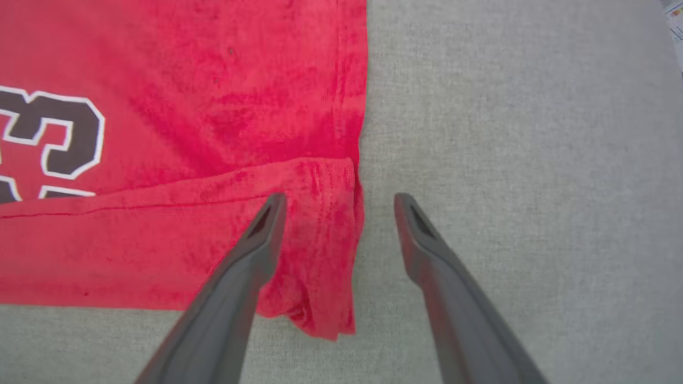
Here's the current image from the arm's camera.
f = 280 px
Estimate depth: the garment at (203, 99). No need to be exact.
6 inches
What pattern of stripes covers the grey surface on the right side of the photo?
None; the grey surface is plain.
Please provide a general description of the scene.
A red fabric item bearing dark markings with white outlines lies partly folded on a plain grey surface. Two dark gripper fingers extend into view from the bottom of the image, close to the folded edge of the fabric.
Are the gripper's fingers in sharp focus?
No, the gripper's fingers appear blurred.
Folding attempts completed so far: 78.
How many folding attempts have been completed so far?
78 folding attempts
